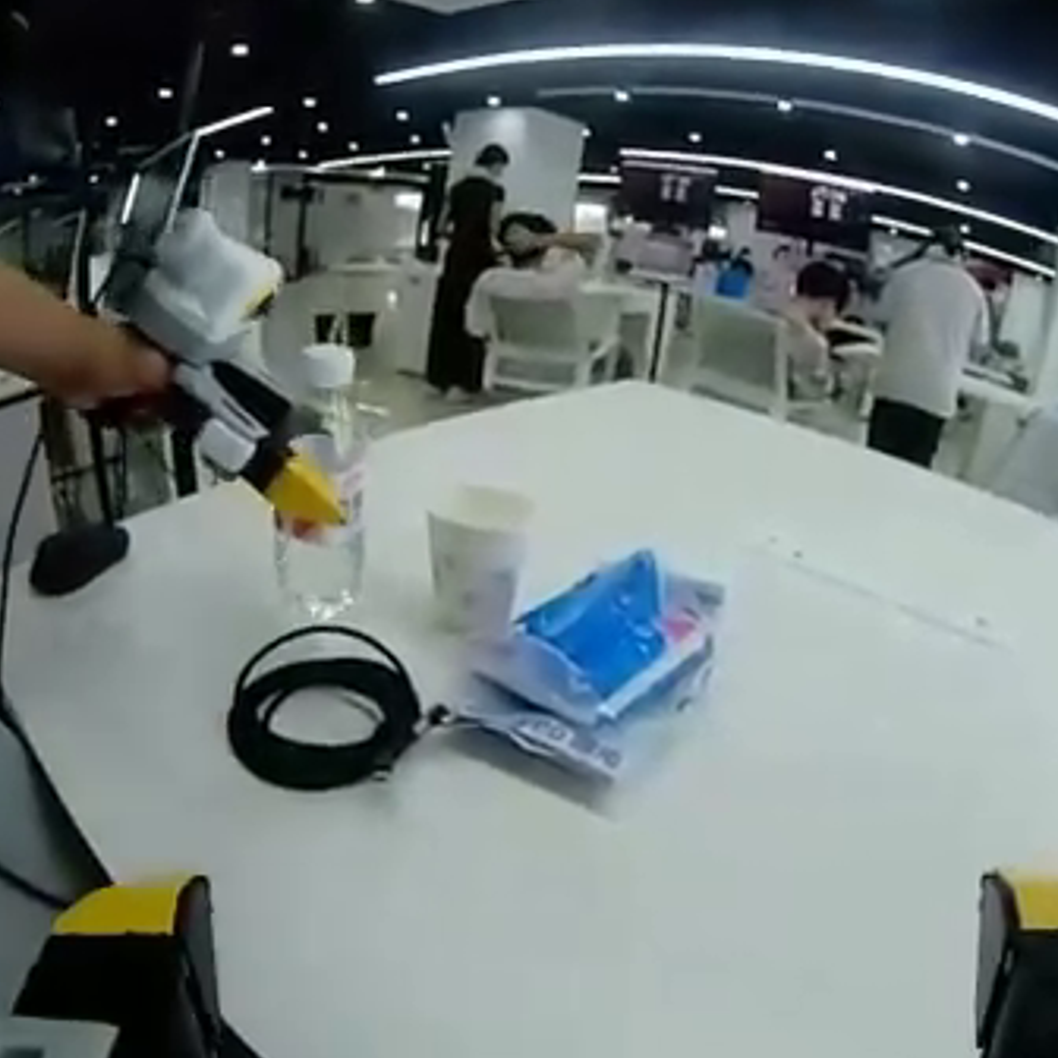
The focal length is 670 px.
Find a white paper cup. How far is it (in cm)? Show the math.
Position in the image: (486, 524)
Edge pixels: (460, 632), (484, 489)
Apparent size = √((484 − 460)² + (632 − 489)²) = 145 px
True size ≈ 9.8 cm
Distance = focal length × true size ÷ apparent size = 670 × 9.8 ÷ 145 = 45.3 cm
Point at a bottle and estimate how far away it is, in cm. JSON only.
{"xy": [316, 562], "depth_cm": 38.4}
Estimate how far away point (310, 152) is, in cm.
466.3
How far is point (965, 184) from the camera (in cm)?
428.1
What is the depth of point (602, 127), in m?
4.99
